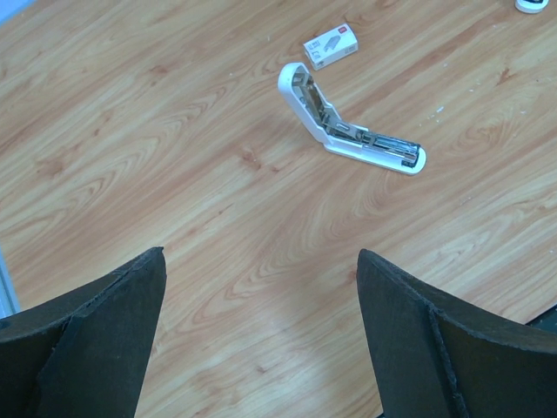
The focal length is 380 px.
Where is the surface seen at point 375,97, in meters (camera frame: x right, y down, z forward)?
(0.107, -0.123, 0.421)

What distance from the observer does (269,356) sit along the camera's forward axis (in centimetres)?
36.9

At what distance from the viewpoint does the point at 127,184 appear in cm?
44.5

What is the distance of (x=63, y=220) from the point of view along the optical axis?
1.466ft

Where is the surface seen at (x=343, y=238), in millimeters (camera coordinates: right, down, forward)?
(66, 30, 388)

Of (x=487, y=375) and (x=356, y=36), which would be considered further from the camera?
(x=356, y=36)

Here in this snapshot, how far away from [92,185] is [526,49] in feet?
1.69

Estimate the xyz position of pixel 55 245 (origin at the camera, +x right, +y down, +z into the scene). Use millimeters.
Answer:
(-270, 44, 441)

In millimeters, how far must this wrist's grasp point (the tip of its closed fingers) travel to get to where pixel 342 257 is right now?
246

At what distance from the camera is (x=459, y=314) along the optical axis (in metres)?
0.09

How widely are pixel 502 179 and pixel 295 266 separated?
22.1 centimetres

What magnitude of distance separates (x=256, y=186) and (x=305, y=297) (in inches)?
5.14

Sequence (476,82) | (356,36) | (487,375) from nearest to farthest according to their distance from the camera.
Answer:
(487,375) → (476,82) → (356,36)

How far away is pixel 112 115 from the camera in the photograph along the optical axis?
0.47 m

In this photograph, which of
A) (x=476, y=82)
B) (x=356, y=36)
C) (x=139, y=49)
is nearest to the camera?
(x=476, y=82)

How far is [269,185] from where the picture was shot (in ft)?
1.36

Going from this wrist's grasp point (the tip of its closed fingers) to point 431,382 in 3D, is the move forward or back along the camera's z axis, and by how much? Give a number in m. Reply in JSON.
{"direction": "back", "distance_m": 0.063}

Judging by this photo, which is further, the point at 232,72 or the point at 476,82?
the point at 232,72

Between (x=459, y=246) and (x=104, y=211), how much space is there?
15.39 inches

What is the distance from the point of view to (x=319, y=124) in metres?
0.37

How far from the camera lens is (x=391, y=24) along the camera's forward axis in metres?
0.44

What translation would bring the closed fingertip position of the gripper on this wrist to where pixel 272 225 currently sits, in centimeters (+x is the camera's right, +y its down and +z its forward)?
(0.1, -0.1, 25.4)

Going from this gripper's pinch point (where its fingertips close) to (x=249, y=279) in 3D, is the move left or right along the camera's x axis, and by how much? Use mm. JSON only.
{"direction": "left", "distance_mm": 23}

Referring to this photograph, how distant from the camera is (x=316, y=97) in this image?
1.143 ft

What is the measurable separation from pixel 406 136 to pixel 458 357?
1.182 feet

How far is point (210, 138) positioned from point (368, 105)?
0.603 ft

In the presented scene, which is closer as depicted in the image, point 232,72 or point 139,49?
point 232,72
